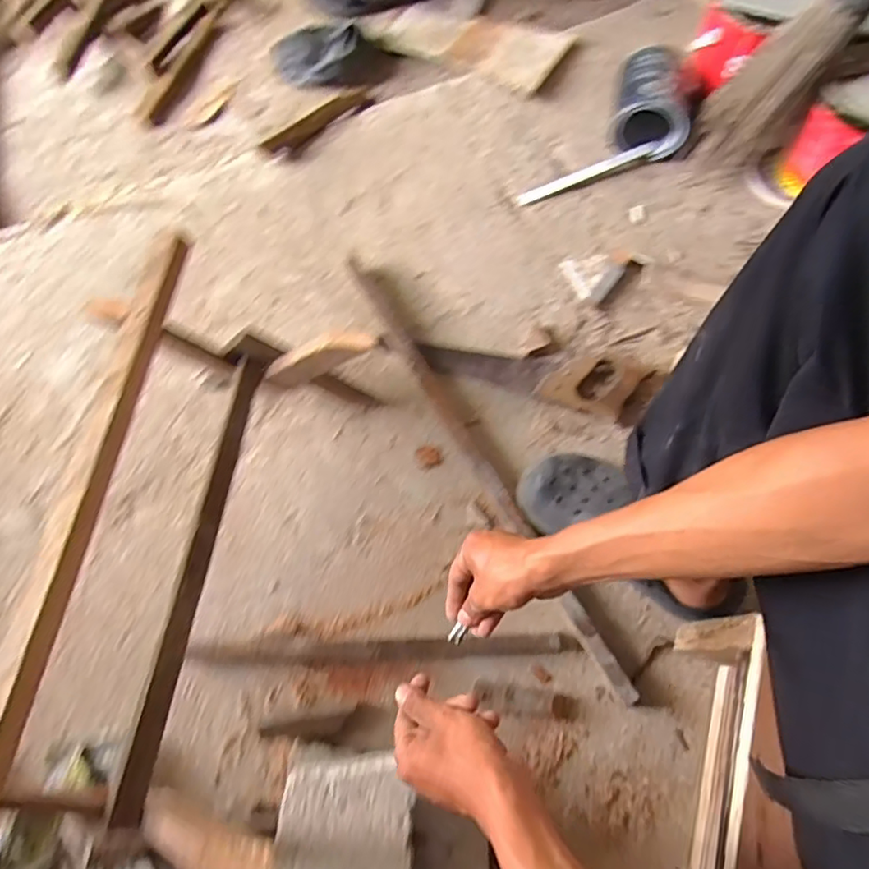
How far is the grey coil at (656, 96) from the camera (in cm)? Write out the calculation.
Opposite edges: (657, 45), (657, 161)
Actual size ≈ 18.6 cm
Size in the image = 161 − 45 = 116 px
Focal length ≈ 580 px
Depth = focal length × actual size / size in the image = 580 × 18.6 / 116 = 93.0 cm
